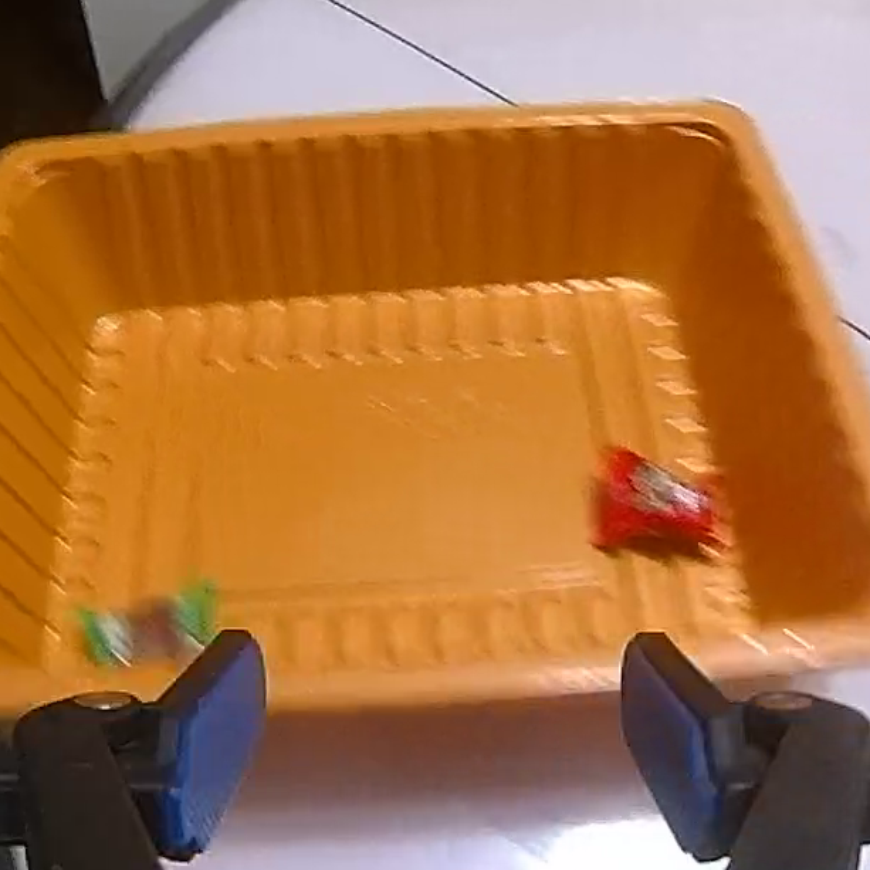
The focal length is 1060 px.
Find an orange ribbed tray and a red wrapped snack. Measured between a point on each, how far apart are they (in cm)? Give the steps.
Orange ribbed tray: pixel (371, 135), depth ≈ 35.9 cm
Red wrapped snack: pixel (653, 503), depth ≈ 32.0 cm
Difference across the image ≈ 15.2 cm
Depth difference = 35.9 − 32.0 = 3.9 cm
Straight-line distance = √(difference across the image² + depth difference²) = √(15.2² + 3.9²) = 15.7 cm
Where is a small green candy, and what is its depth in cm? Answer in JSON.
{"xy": [146, 628], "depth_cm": 29.5}
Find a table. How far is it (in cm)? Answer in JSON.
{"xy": [566, 23], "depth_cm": 52.8}
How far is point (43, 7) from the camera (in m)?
1.934
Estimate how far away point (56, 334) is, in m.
0.355
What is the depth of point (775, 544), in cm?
30.9
